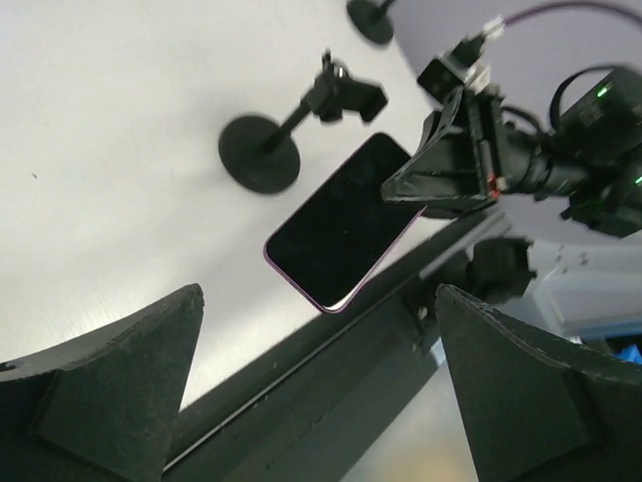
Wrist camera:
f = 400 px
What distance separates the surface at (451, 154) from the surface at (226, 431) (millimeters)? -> 334
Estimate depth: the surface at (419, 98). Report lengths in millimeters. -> 793
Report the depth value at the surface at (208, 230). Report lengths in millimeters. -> 442
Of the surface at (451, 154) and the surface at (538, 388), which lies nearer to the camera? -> surface at (538, 388)
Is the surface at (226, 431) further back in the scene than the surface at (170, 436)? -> Yep.
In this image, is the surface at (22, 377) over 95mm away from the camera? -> Nope.
